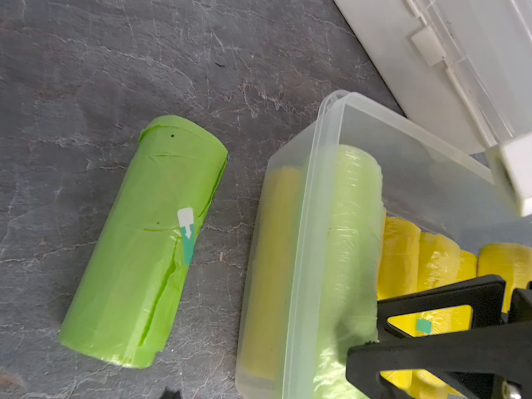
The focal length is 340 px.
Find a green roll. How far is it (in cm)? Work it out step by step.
Position in the image: (120, 315)
Opposite edges: (105, 224), (189, 259)
Span in pixels = √((189 - 105)² + (259 - 224)²) = 91 px
True span ≈ 4.7 cm
Depth = focal length × true span / span in pixels = 340 × 4.7 / 91 = 17.6 cm
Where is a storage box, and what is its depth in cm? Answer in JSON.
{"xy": [461, 6], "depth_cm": 27.1}
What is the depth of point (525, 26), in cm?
26.4
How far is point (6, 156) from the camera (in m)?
0.181
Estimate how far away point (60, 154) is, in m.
0.194
